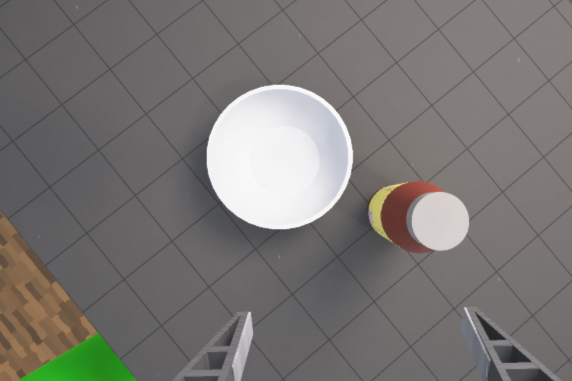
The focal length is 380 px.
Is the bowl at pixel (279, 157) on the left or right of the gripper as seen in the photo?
left
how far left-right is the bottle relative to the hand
3.8 centimetres right
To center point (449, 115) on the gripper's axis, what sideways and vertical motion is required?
9.6 centimetres right; 2.4 centimetres up
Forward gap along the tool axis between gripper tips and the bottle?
about 6.8 centimetres
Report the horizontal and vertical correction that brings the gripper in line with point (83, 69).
22.5 centimetres left; 6.4 centimetres up
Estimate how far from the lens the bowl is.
about 33.1 centimetres
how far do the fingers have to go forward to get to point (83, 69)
about 24.0 centimetres
